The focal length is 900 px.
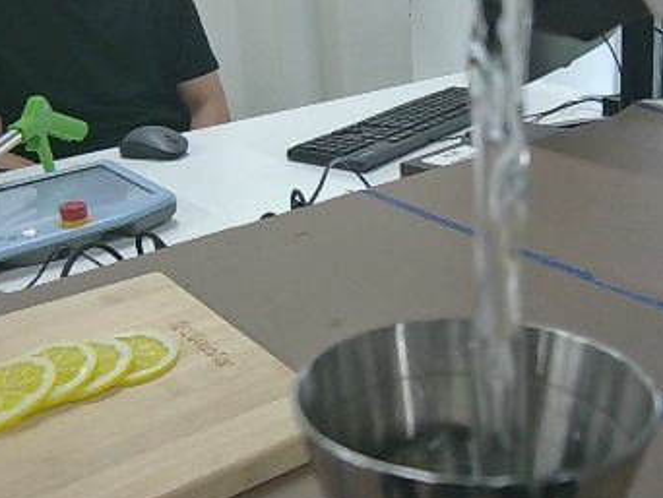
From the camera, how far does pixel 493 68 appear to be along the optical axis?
4.92 inches

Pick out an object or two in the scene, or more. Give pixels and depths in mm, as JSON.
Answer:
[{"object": "silver jigger", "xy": [481, 495], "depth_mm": 99}]

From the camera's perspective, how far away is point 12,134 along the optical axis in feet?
3.802

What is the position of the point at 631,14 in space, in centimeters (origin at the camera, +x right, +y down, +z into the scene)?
(4.5, -3.5, 13.2)

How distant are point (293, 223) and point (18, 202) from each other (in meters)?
0.474

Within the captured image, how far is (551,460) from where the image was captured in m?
0.140

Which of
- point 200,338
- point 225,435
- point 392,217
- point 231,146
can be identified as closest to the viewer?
point 225,435

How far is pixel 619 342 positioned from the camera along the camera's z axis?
53.3 cm

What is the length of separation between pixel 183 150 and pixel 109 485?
0.967 meters

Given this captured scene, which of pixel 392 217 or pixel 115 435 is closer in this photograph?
pixel 115 435

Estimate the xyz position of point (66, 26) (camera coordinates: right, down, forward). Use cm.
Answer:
(-46.8, -39.6, 162.5)

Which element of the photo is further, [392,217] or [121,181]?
[121,181]

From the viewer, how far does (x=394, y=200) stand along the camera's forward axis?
79.2 cm

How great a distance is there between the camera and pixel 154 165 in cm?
130.7

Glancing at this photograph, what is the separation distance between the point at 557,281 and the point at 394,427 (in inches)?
19.63

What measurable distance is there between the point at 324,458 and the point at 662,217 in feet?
2.171

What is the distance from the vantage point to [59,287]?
65.8cm

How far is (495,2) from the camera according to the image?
4.74 inches
